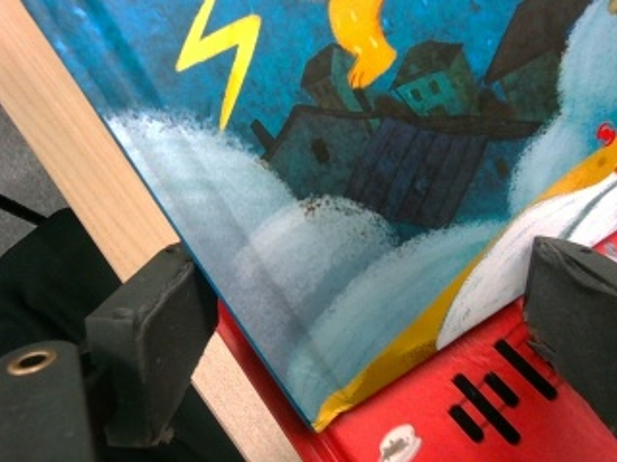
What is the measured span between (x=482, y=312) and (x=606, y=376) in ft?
0.113

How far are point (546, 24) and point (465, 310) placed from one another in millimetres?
67

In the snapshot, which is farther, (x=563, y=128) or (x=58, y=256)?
(x=58, y=256)

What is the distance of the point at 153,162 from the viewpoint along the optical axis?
7.7 centimetres

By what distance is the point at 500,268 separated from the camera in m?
0.098

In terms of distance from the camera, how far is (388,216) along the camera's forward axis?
8.9 cm

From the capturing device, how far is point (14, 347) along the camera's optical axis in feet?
0.704

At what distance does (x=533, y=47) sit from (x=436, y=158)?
3.2 centimetres

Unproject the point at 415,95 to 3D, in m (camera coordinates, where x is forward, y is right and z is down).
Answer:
(0.084, 0.022, -0.028)

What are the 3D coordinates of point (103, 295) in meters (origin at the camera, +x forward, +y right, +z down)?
(0.231, -0.110, 0.035)

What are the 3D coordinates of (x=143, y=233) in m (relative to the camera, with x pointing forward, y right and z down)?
(0.178, -0.068, 0.001)

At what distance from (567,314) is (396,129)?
0.164 ft

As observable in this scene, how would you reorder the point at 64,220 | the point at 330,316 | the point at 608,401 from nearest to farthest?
the point at 608,401 < the point at 330,316 < the point at 64,220

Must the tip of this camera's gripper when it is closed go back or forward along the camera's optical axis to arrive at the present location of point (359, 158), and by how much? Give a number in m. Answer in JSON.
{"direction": "back", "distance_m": 0.027}

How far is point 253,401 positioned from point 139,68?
105mm

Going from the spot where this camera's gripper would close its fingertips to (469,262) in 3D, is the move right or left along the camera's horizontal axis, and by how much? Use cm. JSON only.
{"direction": "right", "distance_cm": 2.2}

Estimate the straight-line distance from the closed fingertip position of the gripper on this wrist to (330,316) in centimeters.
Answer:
2.6

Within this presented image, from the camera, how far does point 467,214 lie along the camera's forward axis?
3.64 inches

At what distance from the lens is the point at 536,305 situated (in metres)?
0.090

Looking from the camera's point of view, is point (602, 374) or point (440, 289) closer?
point (602, 374)

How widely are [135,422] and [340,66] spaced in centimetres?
7.2

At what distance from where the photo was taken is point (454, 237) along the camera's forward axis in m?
0.093

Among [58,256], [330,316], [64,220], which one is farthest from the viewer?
[64,220]

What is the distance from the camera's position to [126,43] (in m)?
0.073

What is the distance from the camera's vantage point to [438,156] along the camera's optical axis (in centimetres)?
8.8

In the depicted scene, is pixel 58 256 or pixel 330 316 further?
pixel 58 256

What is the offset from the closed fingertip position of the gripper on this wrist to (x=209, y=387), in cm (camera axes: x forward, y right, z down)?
(3.0, -4.8, 4.6)
